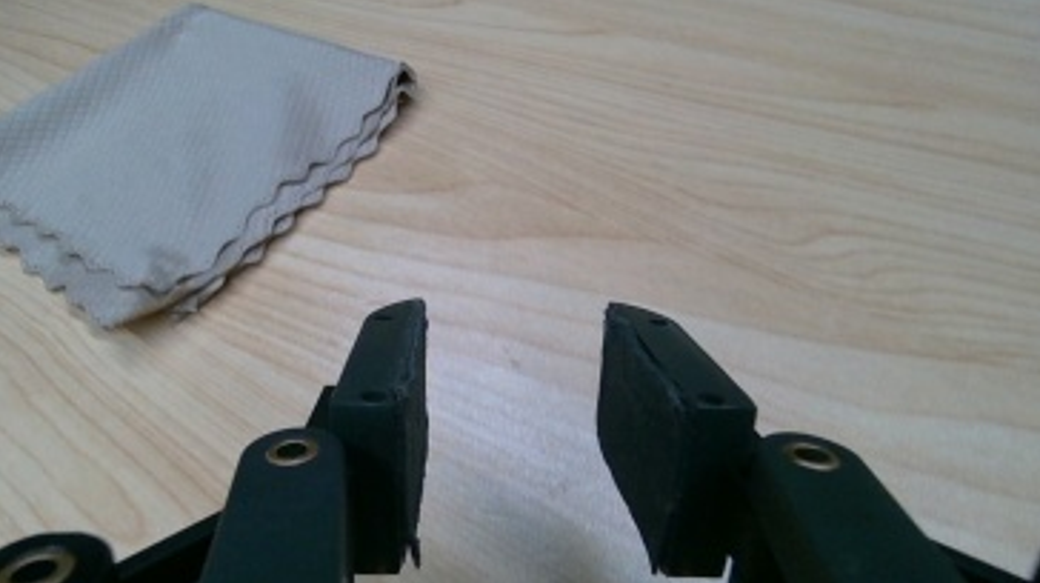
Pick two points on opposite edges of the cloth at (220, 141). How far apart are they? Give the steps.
Actual span ≈ 13.7 cm
Endpoints: (16, 248), (384, 57)
Apparent span = √((384 - 16)² + (248 - 57)²) = 415 px
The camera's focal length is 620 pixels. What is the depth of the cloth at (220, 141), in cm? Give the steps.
Distance = focal length × actual span / apparent span = 620 × 13.7 / 415 = 20.5 cm
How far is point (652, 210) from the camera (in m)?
0.180
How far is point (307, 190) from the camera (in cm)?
19.6
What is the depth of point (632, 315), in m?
0.091
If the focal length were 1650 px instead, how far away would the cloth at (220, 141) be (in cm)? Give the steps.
Distance = focal length × actual span / apparent span = 1650 × 13.7 / 415 = 54.5 cm
